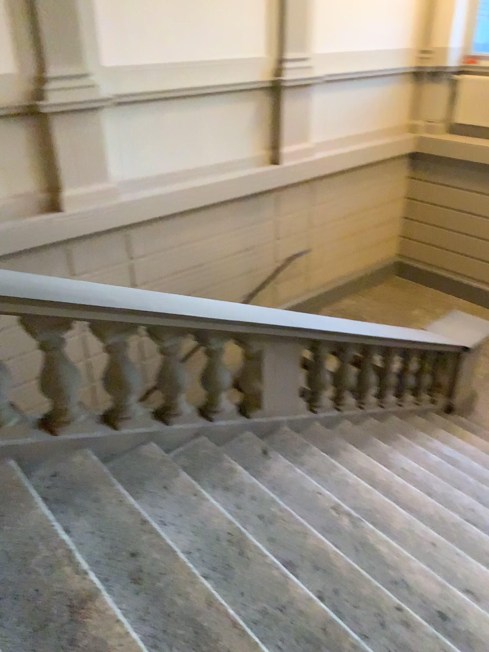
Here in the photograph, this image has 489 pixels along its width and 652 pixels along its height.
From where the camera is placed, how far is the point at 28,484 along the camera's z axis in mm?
2164

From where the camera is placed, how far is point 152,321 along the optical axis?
256cm

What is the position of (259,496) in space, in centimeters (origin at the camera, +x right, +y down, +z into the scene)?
(8, 88, 269)

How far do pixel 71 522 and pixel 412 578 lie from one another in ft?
5.07

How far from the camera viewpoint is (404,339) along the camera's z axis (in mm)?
3832

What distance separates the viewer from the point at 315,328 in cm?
327

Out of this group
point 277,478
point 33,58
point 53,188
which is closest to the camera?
point 277,478

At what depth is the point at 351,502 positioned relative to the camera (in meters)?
3.00

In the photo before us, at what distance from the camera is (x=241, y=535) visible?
235cm

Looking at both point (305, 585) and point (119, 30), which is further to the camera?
point (119, 30)

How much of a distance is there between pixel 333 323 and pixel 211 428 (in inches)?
39.8

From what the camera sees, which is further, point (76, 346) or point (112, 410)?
point (112, 410)

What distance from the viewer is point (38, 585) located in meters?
1.77

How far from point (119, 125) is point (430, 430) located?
3776mm

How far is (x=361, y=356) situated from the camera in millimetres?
4051

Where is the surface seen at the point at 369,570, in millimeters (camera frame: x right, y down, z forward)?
(565, 1130, 2424)

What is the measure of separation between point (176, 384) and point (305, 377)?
3.98ft

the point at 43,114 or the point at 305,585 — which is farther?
the point at 43,114

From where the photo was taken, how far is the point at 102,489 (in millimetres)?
2318

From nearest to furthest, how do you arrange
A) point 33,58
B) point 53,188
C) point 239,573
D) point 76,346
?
point 239,573, point 76,346, point 33,58, point 53,188

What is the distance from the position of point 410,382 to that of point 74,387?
3.00 m

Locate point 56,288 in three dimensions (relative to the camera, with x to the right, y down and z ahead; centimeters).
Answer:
(-76, -13, 218)

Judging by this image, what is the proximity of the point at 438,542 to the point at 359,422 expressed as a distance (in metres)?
1.41
